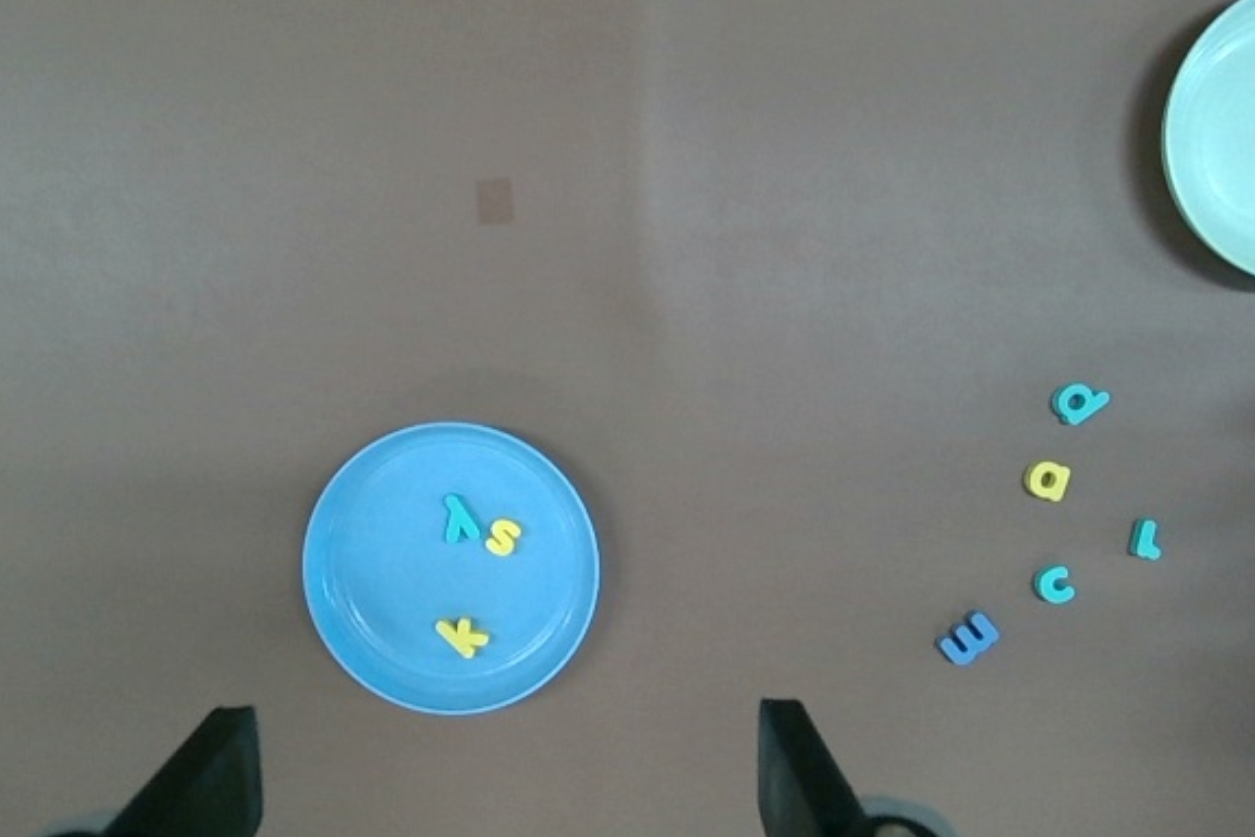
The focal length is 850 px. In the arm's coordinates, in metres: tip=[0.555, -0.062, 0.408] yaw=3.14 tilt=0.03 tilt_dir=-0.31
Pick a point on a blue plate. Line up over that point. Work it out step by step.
Blue plate: pixel (354, 617)
Where the gripper would land: (571, 443)
Error right in the image ≈ -0.151 m
Error up in the image ≈ -0.115 m
Image right, in the arm's axes = (cos(yaw), sin(yaw)) = (cos(3.14), sin(3.14)) = (-1.000, 0.002)
Image up, in the arm's axes = (-sin(yaw), cos(yaw)) = (-0.002, -1.000)
Move = error right × image right + error up × image up = -0.151 × (-1.000, 0.002) + (-0.115) × (-0.002, -1.000) = (0.151, 0.115) m
Target = tip + move = (0.555, -0.062) + (0.151, 0.115) = (0.706, 0.053) m
Length of the move = √(0.151² + 0.115²) = 0.190 m
Lined up already (within 0.02 m)? 0.190 ≥ 0.02, so no
